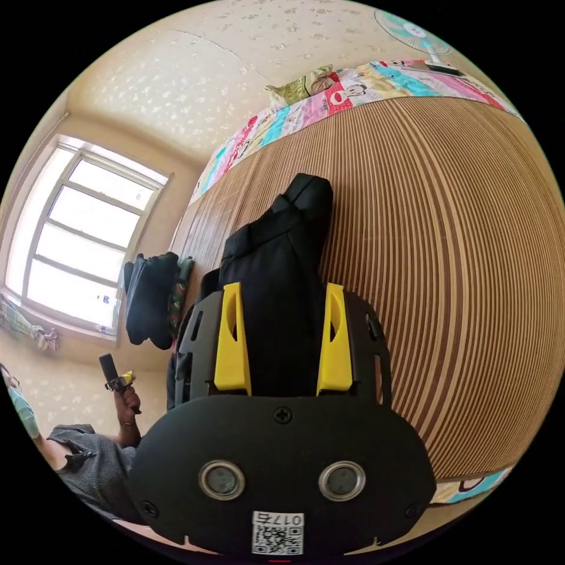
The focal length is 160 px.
**From where this photo was taken, how far away is the surface at (182, 230)? Answer in inches.**
45.4

**Estimate the true distance between the surface at (173, 306) and the surface at (174, 285). Answer in inches.**
4.0

**What's the camera-distance offset of the surface at (216, 159) beyond the surface at (173, 306)? Answer in inches.**
22.5

**Straight-line distance, the surface at (347, 193) to the surface at (182, 230)? Answer in inches.**
51.5

